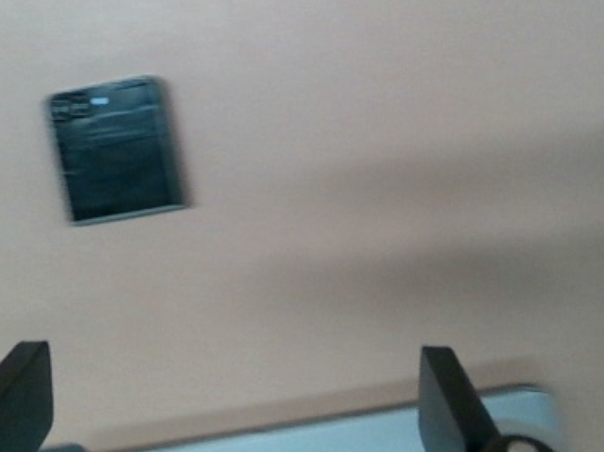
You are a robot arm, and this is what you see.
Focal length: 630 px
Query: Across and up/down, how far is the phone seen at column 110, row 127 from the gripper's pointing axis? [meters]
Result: The gripper should go 0.094 meters to the left and 0.037 meters up.
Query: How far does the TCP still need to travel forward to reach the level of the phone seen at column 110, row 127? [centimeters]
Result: 23.4 centimeters.
